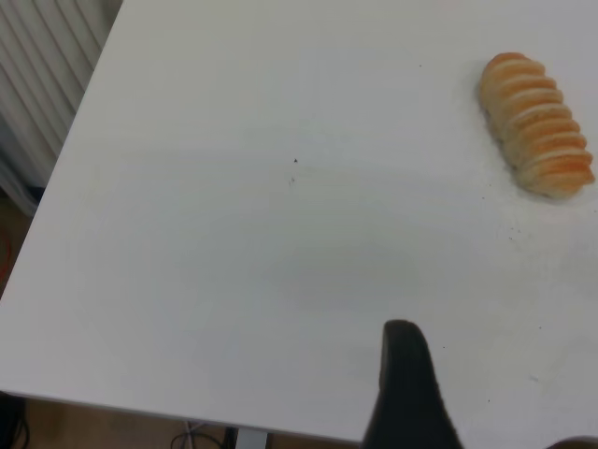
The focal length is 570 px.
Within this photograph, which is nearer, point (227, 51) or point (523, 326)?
point (523, 326)

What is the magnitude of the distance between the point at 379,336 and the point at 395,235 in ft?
1.199

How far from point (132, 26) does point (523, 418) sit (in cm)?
50.2

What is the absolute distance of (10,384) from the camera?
41.9 centimetres

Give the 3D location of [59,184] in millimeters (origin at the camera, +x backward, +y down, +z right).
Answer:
(-498, -40, -212)

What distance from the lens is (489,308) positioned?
0.447 meters

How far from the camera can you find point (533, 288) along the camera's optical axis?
0.455m

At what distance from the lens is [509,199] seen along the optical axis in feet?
1.611

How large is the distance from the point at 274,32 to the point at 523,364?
1.264 ft

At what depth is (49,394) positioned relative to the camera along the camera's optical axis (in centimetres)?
41.6

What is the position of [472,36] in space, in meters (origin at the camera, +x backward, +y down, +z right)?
(-0.574, -0.194, 0.166)

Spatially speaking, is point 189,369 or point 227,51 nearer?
point 189,369

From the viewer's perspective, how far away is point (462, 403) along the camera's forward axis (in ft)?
1.360

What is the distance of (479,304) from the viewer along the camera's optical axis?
1.472 ft

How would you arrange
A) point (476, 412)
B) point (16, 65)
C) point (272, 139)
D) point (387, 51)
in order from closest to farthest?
point (476, 412) < point (272, 139) < point (387, 51) < point (16, 65)

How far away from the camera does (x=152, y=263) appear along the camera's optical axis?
18.29 inches

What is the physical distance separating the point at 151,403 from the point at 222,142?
0.232 m

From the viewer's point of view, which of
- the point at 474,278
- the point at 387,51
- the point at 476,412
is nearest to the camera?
the point at 476,412

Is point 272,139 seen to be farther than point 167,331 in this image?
Yes

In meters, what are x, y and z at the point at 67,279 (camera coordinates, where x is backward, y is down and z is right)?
(-0.458, 0.038, -0.189)

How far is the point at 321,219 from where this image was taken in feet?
1.584

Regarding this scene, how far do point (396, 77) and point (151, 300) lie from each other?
0.307 m

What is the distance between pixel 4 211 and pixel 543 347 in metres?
1.229
